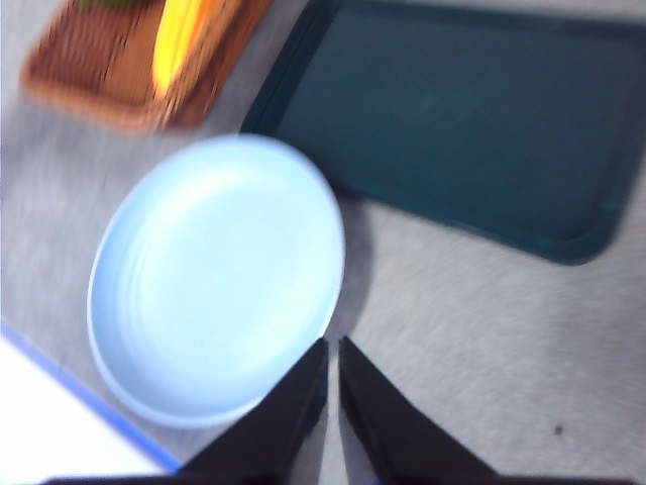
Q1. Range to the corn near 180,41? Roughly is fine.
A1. roughly 35 cm

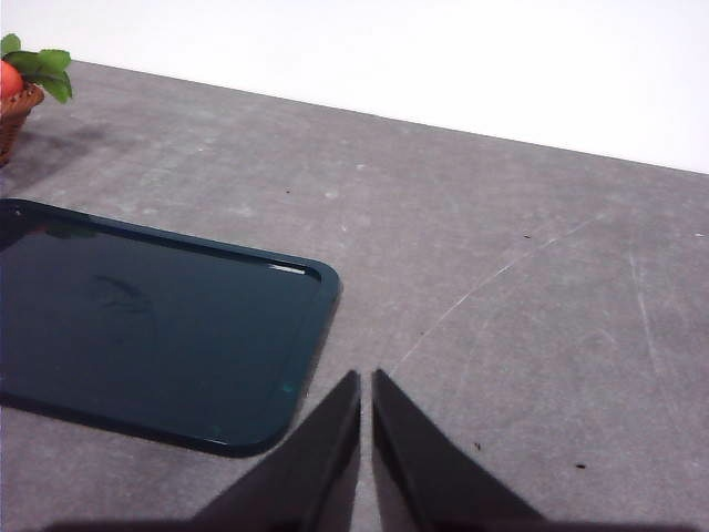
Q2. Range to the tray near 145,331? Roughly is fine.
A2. roughly 29 cm

